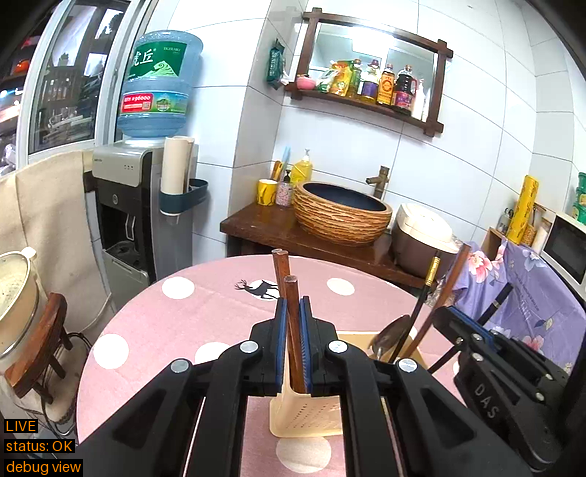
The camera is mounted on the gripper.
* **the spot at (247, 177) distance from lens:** 86 cm.
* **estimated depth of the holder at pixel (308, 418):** 17 cm.
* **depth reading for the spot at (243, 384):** 6 cm.
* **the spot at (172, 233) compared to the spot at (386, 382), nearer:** The spot at (386, 382).
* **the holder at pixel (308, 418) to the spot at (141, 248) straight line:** 69 cm.
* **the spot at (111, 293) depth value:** 77 cm.
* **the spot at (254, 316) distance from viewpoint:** 40 cm.
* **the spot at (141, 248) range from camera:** 61 cm.
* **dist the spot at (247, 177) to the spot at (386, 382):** 89 cm.
